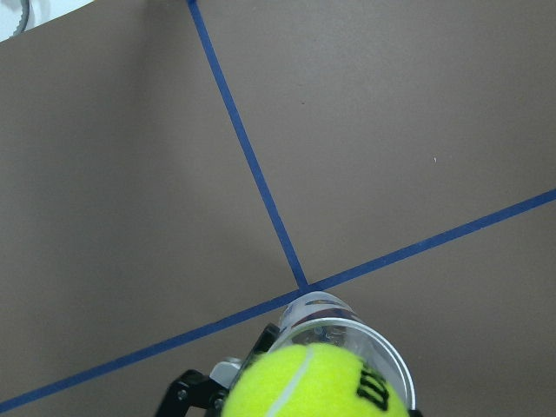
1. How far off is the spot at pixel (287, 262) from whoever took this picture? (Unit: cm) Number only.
40.4
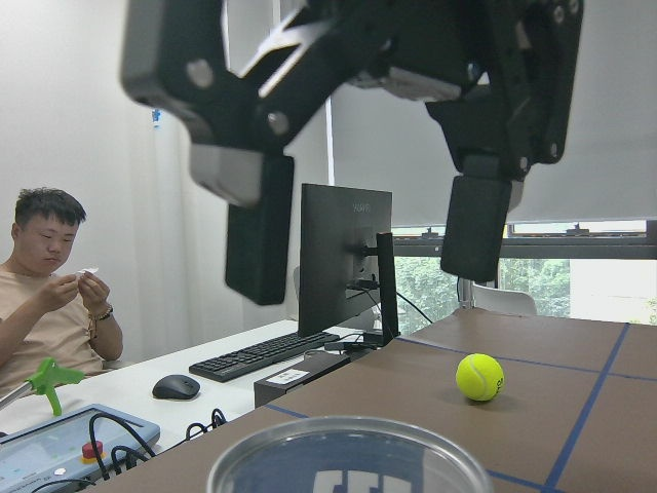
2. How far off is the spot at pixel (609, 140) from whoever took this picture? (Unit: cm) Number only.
220.0
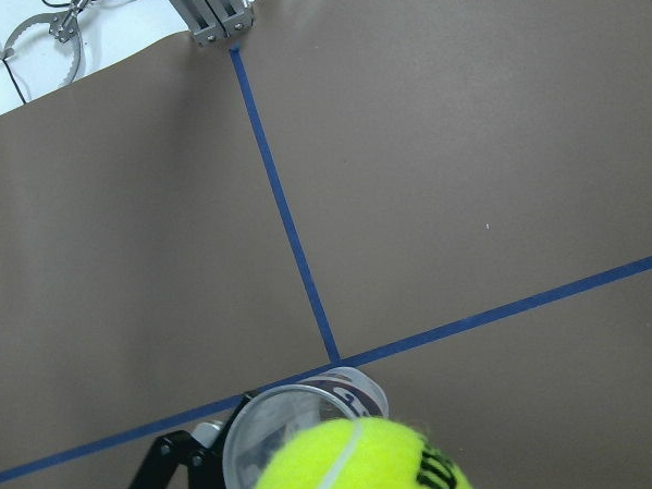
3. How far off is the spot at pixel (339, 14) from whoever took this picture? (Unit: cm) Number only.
53.0
